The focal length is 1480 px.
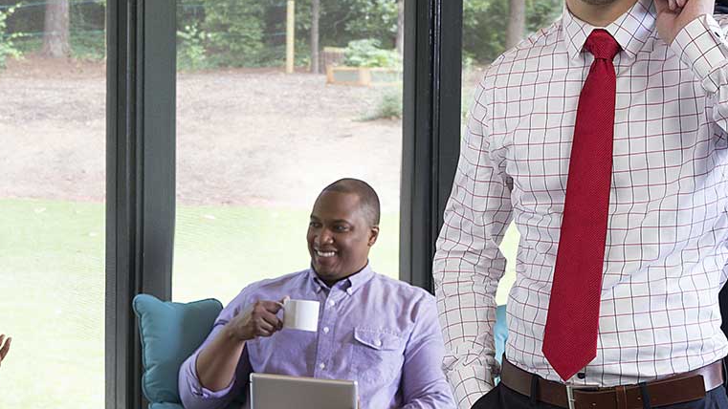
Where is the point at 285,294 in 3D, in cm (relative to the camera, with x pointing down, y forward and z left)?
(25, 405, 22)

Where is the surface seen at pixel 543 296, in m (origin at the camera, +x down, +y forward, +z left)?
(0.13, 2.17, -0.26)

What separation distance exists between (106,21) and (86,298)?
810 mm

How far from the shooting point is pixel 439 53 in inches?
203

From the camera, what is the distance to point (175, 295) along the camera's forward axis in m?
4.46

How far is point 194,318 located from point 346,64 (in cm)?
121

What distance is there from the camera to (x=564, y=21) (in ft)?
7.33

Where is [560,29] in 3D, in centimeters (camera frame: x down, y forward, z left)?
(-26, 225, -30)

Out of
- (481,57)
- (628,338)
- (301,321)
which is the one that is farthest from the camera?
(481,57)

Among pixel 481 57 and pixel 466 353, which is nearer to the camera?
pixel 466 353

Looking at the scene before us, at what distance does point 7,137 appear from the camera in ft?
13.4

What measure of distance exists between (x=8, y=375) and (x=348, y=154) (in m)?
1.41

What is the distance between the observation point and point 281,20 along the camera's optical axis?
4711mm

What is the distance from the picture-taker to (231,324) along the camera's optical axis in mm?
3830

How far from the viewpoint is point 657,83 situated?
2.13m

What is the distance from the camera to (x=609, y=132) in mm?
2120

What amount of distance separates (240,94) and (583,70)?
8.27 ft

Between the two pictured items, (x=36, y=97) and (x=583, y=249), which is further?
(x=36, y=97)

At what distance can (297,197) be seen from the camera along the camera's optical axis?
4765mm

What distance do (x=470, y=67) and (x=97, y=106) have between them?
5.11ft

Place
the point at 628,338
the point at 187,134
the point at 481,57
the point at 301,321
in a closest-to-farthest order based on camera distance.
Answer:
the point at 628,338
the point at 301,321
the point at 187,134
the point at 481,57

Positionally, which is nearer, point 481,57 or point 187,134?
point 187,134

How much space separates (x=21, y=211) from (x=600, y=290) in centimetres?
240
